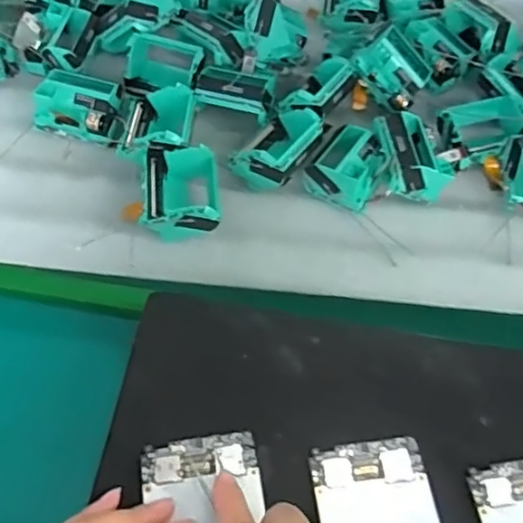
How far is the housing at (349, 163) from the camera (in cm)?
50.8
